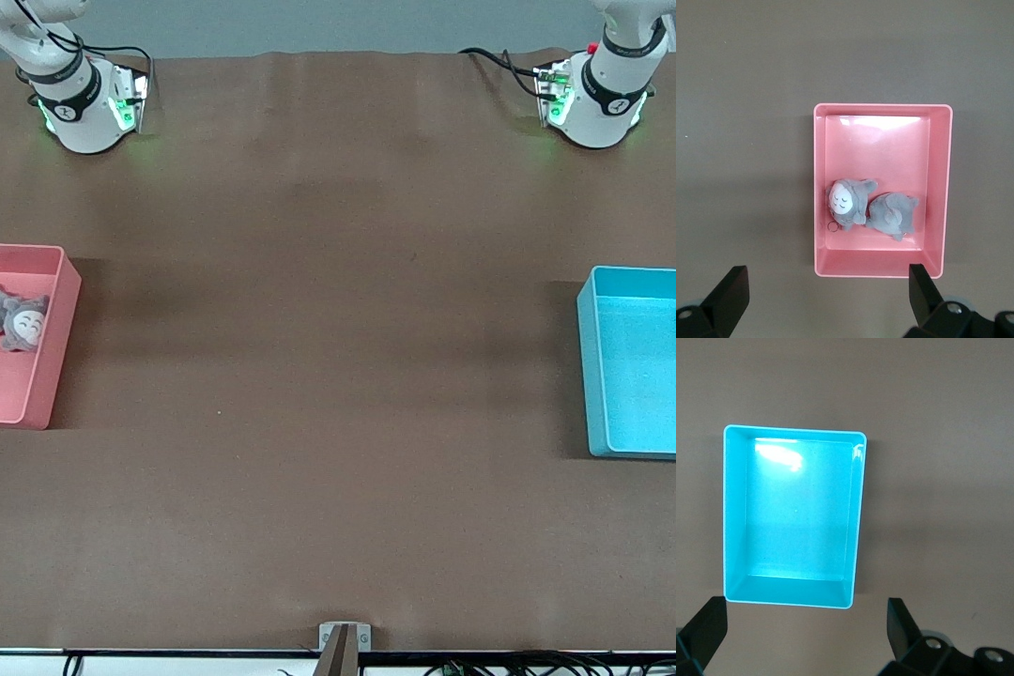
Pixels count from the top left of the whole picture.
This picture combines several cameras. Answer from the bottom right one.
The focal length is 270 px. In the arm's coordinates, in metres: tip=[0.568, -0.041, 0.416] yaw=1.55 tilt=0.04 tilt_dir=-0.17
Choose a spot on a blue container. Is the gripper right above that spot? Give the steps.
Blue container: at (735, 513)
Where the gripper would land: (820, 514)
Offset right in the picture ~ -0.163 m
Offset up in the picture ~ 0.013 m
Picture right, in the arm's axes = (cos(yaw), sin(yaw)) = (cos(1.55), sin(1.55)) = (0.021, 1.000)
Picture up, in the arm's axes = (-sin(yaw), cos(yaw)) = (-1.000, 0.021)
Move = offset right * picture right + offset up * picture up = -0.163 * (0.021, 1.000) + 0.013 * (-1.000, 0.021) = (-0.016, -0.163) m
Target = tip + move = (0.568, -0.041) + (-0.016, -0.163) = (0.552, -0.204) m
Length of the move = sqrt((-0.016)**2 + (-0.163)**2) = 0.164 m
Lined up (within 0.02 m)? 0.164 >= 0.02, so no
